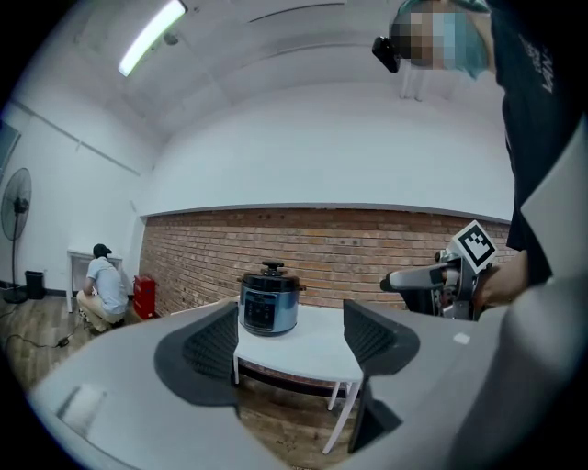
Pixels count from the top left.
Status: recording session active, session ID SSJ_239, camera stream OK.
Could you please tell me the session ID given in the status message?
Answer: The session ID is SSJ_239.
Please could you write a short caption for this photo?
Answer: A gripper faces a white table in a brick-walled room while two people are nearby.
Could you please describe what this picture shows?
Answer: A wide-angle view past two dark gripper jaws shows a room with a white and brick wall, an electric cooker on a white table, a person crouching on the left and another person close by on the right.
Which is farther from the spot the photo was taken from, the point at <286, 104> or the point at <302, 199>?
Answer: point at <286, 104>
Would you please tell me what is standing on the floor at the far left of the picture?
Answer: It is a standing fan.
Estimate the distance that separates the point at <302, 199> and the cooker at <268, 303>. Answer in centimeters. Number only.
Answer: 67.2
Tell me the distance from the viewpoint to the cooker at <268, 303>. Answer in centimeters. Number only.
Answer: 44.2
